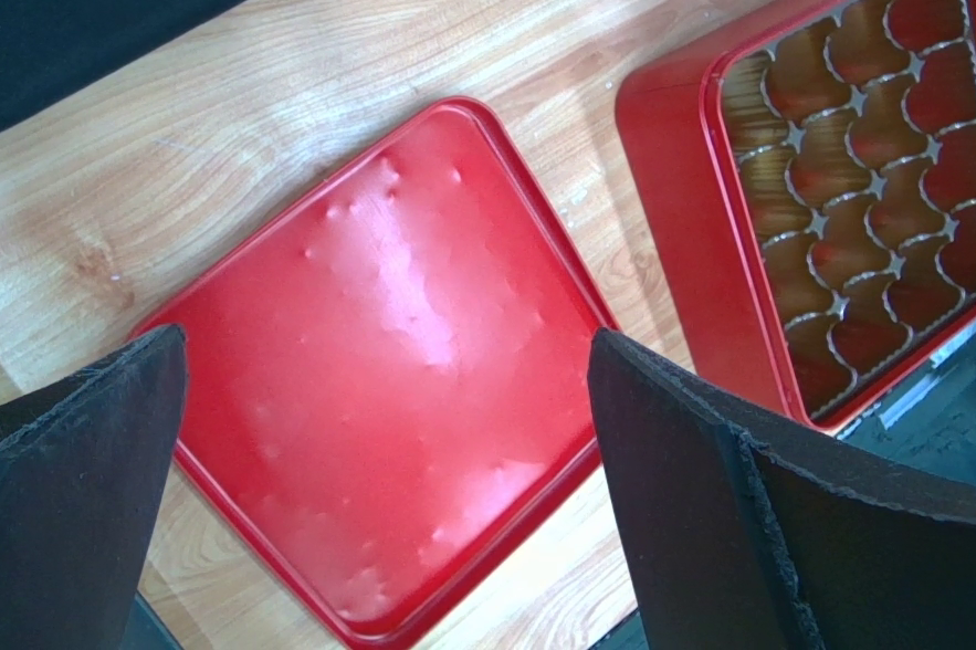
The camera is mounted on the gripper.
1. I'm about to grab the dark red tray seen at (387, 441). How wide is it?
roughly 19.1 cm
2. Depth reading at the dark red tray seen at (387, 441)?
roughly 31.0 cm
